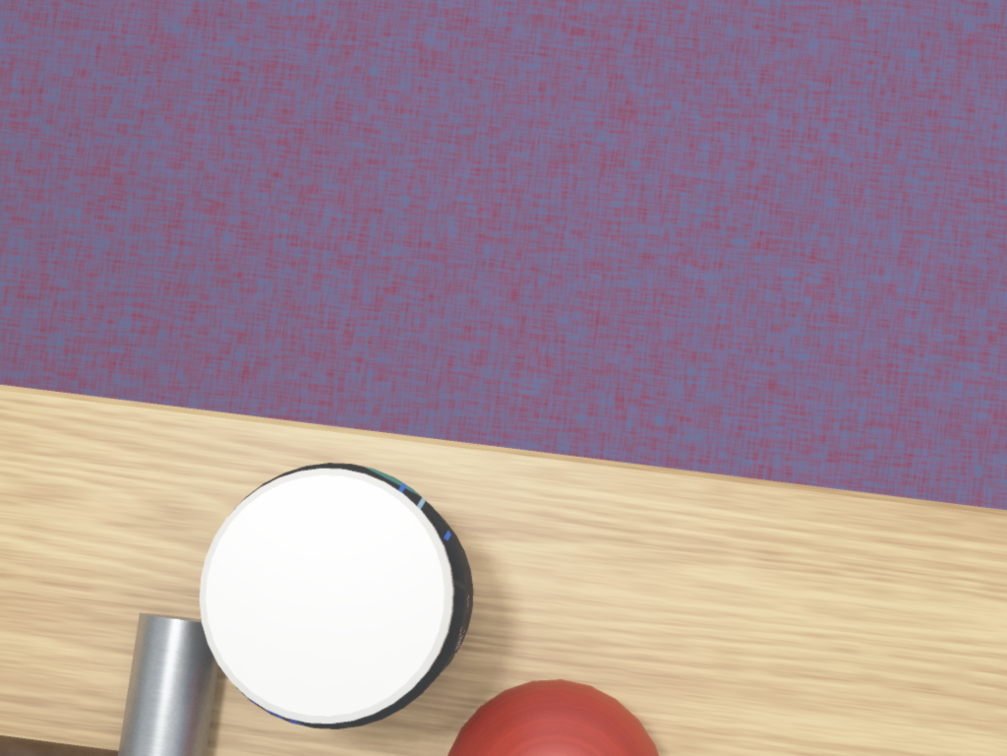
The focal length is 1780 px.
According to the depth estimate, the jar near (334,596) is 17.6 in from the camera.
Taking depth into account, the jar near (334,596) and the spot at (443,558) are 1.1 in apart.
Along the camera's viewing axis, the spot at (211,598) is 17.6 in out.
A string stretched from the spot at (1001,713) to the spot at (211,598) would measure 10.3 in.
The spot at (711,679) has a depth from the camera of 22.2 in.
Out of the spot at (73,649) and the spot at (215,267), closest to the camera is the spot at (73,649).
